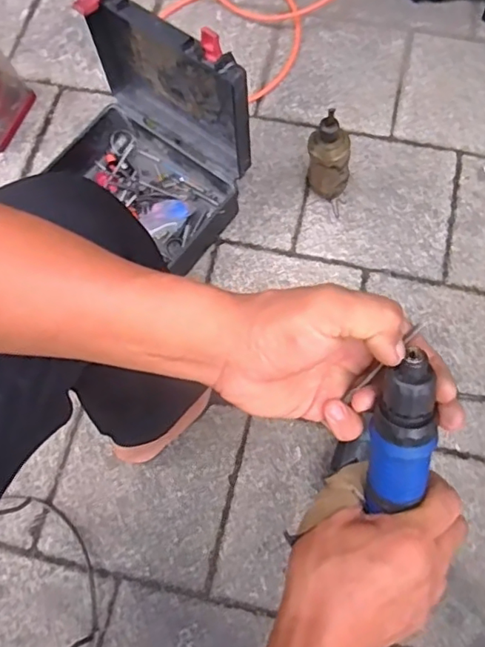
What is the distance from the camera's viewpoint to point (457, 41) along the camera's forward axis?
942 millimetres

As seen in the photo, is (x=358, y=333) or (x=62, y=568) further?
(x=62, y=568)

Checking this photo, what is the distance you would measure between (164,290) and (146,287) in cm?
1.0

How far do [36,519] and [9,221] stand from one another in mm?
618

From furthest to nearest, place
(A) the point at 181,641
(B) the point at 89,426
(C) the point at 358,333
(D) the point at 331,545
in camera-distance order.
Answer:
(B) the point at 89,426 > (A) the point at 181,641 > (D) the point at 331,545 > (C) the point at 358,333

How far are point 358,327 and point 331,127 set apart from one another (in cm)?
52.2

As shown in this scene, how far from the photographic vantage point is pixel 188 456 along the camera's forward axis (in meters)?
0.849

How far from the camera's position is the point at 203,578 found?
0.809m

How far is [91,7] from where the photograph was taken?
0.693 m

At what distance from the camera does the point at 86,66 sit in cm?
103.5

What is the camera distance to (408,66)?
0.947 metres

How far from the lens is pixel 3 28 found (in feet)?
3.489

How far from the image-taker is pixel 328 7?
3.230 feet

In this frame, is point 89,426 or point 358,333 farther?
point 89,426

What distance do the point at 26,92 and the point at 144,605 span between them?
863 mm

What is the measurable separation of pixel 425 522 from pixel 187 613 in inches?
20.87

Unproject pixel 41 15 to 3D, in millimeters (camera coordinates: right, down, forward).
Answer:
(-396, -610, 1069)

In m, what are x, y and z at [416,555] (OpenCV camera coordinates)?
(0.112, 0.145, 0.363)

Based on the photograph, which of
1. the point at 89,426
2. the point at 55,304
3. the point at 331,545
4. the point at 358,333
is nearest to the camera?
the point at 358,333

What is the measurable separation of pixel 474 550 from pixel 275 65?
861 mm

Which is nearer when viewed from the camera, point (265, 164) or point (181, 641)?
point (181, 641)

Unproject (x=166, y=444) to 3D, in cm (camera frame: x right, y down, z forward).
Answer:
(-10.2, 16.5, 82.5)

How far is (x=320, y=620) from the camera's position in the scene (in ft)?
1.168
